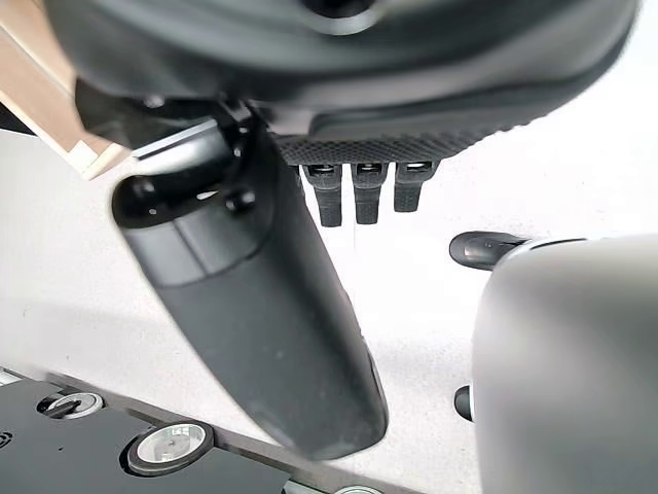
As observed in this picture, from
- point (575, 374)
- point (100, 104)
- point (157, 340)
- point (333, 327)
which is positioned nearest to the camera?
point (100, 104)

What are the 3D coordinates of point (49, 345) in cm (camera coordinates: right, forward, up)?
(-96.8, 107.6, -31.5)

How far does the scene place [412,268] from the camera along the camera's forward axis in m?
0.56

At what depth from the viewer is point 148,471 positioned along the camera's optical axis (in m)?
0.61

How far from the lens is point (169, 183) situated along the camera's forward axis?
61mm

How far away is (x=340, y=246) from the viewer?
611 millimetres

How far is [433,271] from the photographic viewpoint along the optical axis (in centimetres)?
54.6

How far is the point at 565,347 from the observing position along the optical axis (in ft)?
0.37

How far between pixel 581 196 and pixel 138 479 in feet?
3.05

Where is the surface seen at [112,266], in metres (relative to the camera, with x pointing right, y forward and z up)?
(-0.612, 0.887, -0.030)

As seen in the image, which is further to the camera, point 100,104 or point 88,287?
point 88,287

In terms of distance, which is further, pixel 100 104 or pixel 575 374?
pixel 575 374

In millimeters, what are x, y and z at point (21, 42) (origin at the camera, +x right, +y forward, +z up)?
(-304, 299, 212)

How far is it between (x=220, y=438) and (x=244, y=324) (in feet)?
2.60

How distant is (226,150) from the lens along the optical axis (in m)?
0.06

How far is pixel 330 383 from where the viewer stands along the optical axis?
75mm

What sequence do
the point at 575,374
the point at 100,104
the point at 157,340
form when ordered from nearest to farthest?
the point at 100,104, the point at 575,374, the point at 157,340

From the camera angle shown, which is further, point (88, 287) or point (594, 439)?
point (88, 287)

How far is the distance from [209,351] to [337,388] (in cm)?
3.2

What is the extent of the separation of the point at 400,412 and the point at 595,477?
0.46m

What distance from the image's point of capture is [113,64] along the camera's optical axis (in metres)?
0.05

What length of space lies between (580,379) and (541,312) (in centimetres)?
2.8

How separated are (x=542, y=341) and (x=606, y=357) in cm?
2.0
